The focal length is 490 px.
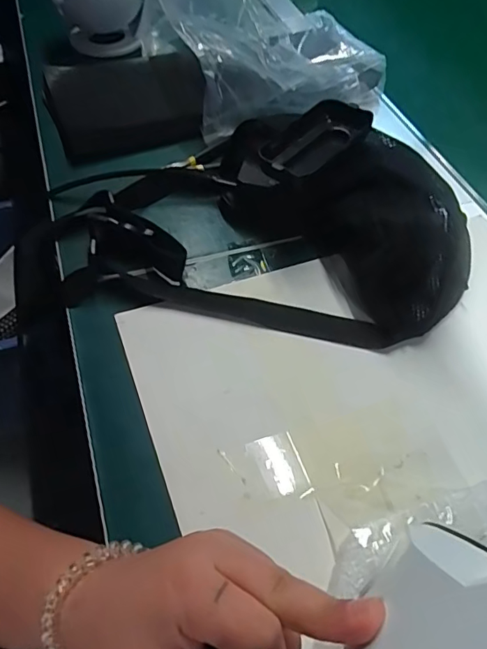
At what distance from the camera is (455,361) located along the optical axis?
0.367m

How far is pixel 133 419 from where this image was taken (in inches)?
12.89

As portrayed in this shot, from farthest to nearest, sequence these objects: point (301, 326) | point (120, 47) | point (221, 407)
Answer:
point (120, 47)
point (301, 326)
point (221, 407)

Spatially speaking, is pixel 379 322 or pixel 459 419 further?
pixel 379 322

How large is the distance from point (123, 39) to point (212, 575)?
656mm

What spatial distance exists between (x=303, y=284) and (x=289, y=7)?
80.6 centimetres

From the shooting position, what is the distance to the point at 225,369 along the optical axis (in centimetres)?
35.1

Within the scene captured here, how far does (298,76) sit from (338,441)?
1.284ft

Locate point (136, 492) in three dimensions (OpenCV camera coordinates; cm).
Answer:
(-6.6, 10.3, 30.2)

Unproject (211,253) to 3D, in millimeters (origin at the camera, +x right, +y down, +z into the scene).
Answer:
(-28, -60, 420)

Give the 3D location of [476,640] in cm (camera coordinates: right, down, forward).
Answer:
(7.1, 9.7, 15.1)

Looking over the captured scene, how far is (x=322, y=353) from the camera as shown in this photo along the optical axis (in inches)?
14.40

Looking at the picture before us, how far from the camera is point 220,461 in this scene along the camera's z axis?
315mm

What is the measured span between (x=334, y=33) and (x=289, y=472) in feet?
1.740

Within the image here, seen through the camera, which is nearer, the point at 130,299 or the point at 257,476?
the point at 257,476

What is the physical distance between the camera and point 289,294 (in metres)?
0.394

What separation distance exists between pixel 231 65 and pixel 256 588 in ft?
1.518

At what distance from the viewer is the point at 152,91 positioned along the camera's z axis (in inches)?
24.53

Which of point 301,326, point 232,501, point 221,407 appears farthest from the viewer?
point 301,326

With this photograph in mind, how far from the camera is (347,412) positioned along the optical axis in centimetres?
33.9

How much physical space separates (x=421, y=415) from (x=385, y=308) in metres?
0.088

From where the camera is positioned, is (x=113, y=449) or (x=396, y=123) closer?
(x=113, y=449)

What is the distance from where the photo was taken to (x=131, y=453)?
315mm
